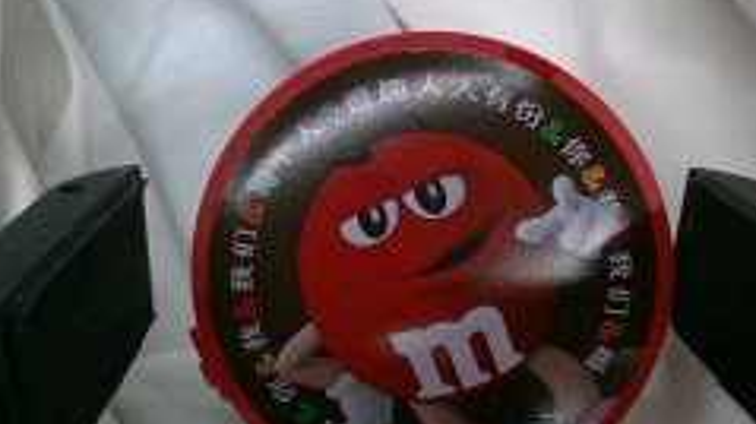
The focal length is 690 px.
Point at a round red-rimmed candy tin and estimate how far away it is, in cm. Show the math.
Location: (431, 267)
Edge pixels: (194, 270), (672, 270)
Size in the image = 672 − 194 = 478 px
Real size ≈ 5.4 cm
Distance from the camera = focal length × real size ÷ size in the image = 690 × 5.4 ÷ 478 = 7.8 cm
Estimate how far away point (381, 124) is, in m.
0.076
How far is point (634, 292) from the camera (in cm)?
7.7
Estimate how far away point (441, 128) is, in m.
0.076
